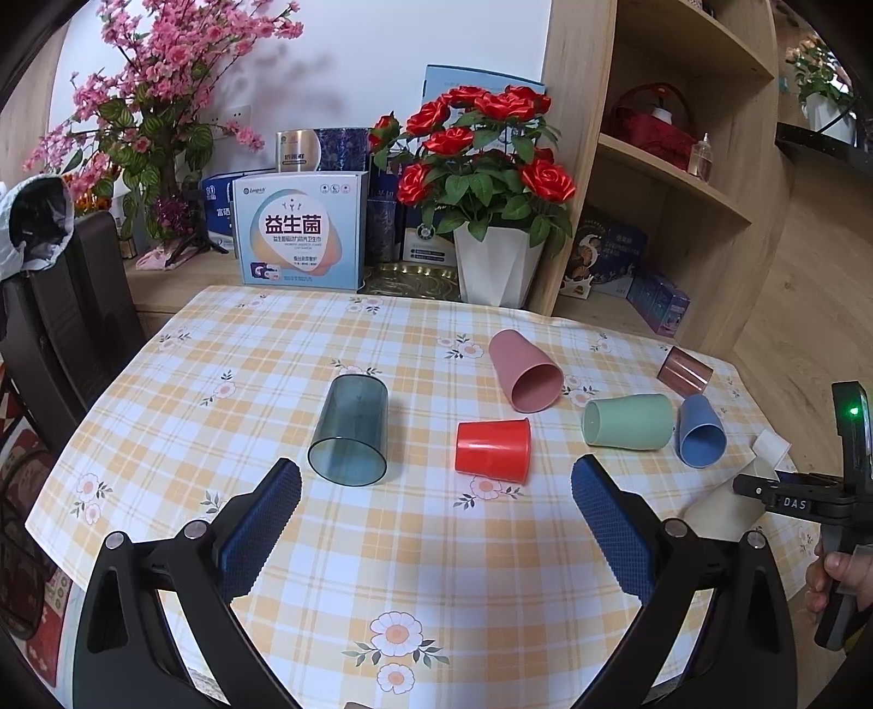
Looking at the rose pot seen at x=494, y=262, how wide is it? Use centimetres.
14.0 centimetres
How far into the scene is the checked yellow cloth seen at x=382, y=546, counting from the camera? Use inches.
9.8 inches
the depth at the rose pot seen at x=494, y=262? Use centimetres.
53.2 centimetres
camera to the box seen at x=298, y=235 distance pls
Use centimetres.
58.5 centimetres
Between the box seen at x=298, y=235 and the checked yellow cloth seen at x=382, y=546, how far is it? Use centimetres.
56.9 centimetres
